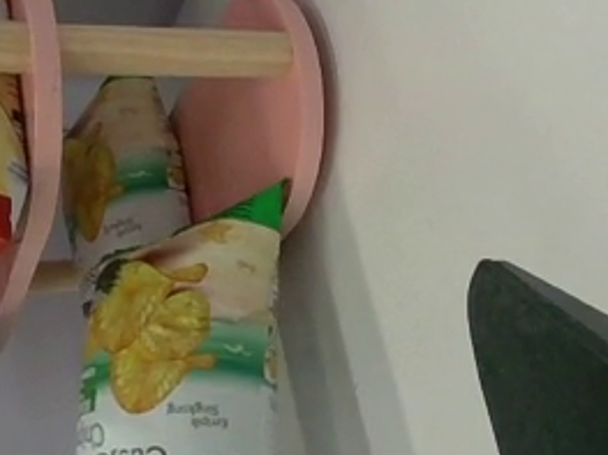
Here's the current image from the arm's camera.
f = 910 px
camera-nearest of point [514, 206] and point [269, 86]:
point [514, 206]
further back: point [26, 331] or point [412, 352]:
point [26, 331]
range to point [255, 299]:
54.5 cm
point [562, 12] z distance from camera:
39.7 cm
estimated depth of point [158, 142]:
73.6 cm
